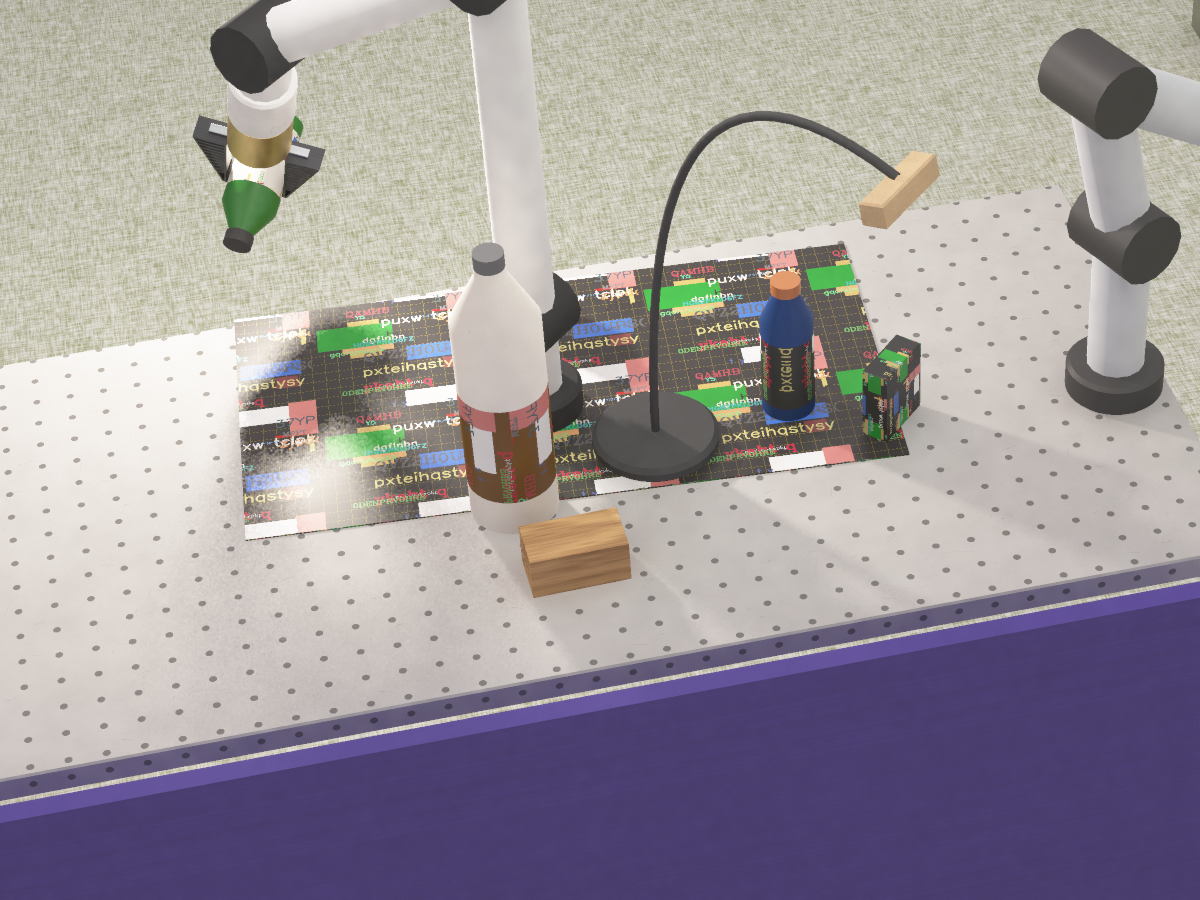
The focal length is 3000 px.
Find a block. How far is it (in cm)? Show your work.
Location: (575, 552)
Edge pixels: (523, 562), (627, 541)
Size in the image = sqrt((627 - 523)^2 + (562 - 541)^2) = 106 px
True size: about 10.1 cm
Distance = focal length * true size / size in the image = 3000 * 10.1 / 106 = 285.8 cm
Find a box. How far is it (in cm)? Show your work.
Location: (891, 387)
Edge pixels: (891, 340), (891, 436)
Size in the image = 436 - 340 = 96 px
True size: about 9.6 cm
Distance = focal length * true size / size in the image = 3000 * 9.6 / 96 = 300.0 cm
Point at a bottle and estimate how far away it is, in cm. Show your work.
Location: (787, 350)
Edge pixels: (760, 346), (813, 345)
Size in the image = sqrt((813 - 760)^2 + (346 - 345)^2) = 53 px
True size: about 5.2 cm
Distance = focal length * true size / size in the image = 3000 * 5.2 / 53 = 294.3 cm
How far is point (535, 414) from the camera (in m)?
2.84
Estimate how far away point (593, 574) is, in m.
2.85
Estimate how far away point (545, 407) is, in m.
2.85
